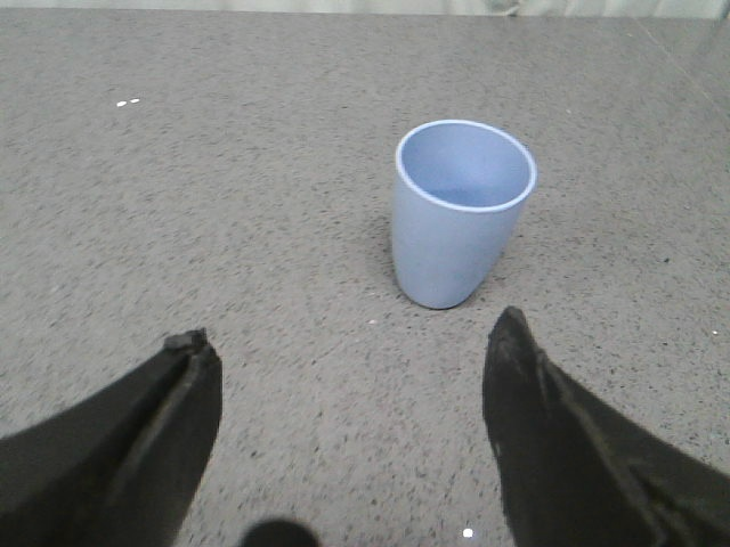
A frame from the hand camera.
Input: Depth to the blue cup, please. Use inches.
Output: Roughly 14 inches.
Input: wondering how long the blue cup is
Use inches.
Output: I'd guess 5 inches.
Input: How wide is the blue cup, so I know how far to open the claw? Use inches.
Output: Probably around 3 inches.
